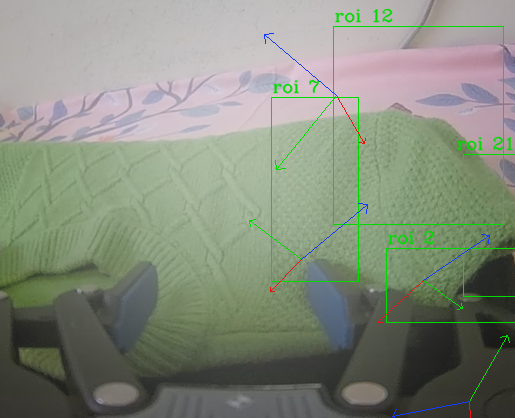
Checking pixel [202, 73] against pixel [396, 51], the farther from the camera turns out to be pixel [202, 73].
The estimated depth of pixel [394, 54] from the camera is 41.4 centimeters.
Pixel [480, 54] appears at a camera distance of 38.5 centimeters.
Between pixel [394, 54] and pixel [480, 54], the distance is 9.5 centimeters.
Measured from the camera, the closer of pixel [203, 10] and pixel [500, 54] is pixel [500, 54].
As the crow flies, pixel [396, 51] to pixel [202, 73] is 22.9 centimeters.
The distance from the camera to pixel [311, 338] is 13.7 centimeters.
